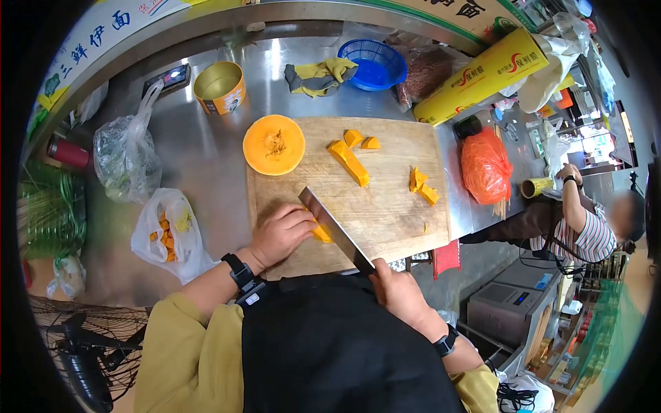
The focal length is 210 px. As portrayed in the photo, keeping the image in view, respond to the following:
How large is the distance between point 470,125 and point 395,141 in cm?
31.5

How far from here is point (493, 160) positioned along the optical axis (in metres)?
0.503

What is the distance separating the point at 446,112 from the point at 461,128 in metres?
0.186

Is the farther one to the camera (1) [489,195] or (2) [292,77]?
(1) [489,195]

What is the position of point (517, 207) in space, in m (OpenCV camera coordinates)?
(0.798, -0.018, 0.701)

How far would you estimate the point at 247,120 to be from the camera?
455mm

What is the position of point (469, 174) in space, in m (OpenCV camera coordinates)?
(0.398, -0.113, 0.555)

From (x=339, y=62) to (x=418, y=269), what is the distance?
1469 mm

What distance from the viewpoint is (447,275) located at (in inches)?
61.75

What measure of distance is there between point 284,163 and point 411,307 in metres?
0.321

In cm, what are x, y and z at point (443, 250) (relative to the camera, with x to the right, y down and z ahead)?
(63.2, 23.6, 115.6)

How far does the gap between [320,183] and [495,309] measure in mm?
1683

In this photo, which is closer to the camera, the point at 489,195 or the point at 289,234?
the point at 289,234

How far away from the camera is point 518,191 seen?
730mm

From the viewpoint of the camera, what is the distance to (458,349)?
0.250 metres

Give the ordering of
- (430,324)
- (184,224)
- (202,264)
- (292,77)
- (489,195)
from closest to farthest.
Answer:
1. (430,324)
2. (184,224)
3. (202,264)
4. (292,77)
5. (489,195)

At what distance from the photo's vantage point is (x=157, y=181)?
32.9 cm

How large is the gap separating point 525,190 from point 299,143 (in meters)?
1.009

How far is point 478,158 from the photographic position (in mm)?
518

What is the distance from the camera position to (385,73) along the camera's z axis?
1.653ft

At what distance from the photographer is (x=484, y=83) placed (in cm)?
30.6

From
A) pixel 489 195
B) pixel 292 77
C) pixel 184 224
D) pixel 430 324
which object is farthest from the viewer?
pixel 489 195

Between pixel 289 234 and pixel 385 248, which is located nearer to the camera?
pixel 289 234
